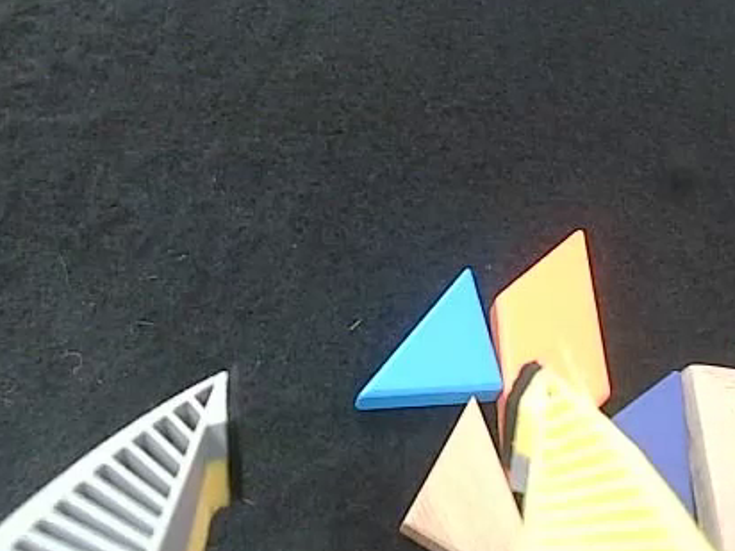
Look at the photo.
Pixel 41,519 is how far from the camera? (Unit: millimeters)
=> Around 94 mm.
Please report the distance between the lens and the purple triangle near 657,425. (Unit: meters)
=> Around 0.196 m.
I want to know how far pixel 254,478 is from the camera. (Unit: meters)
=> Around 0.180 m.
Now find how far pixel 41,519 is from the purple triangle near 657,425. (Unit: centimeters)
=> Around 14.6 cm.
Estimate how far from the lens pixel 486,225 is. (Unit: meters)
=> Around 0.227 m.
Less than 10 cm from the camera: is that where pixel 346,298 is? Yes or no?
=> No.
